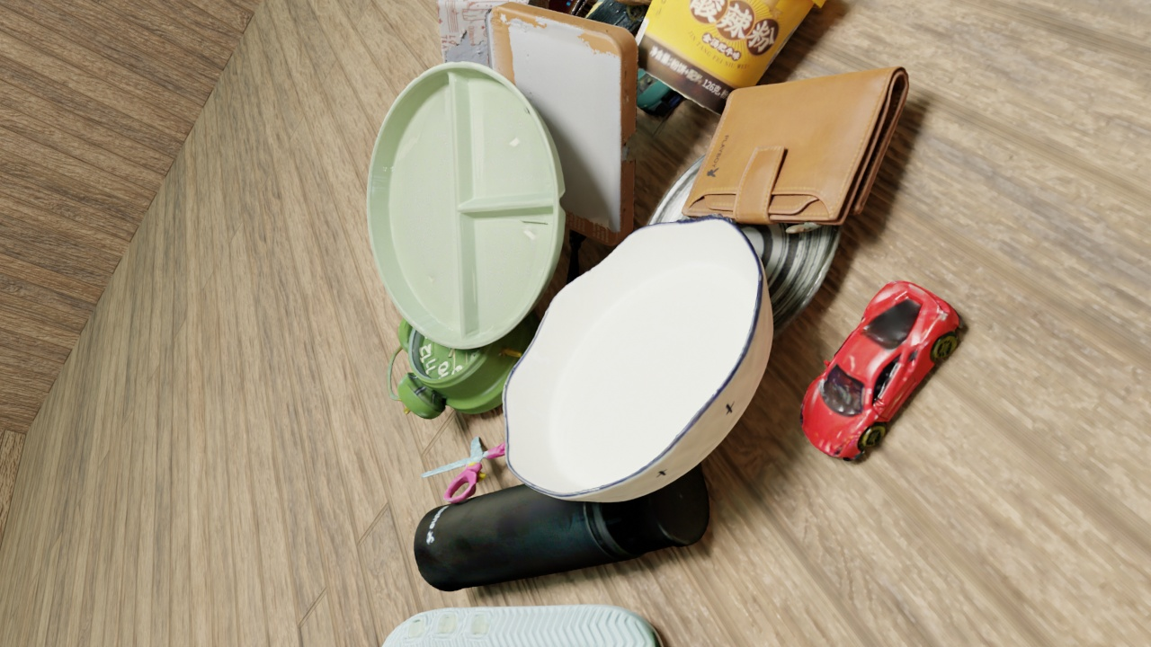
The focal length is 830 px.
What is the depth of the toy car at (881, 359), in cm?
45.6
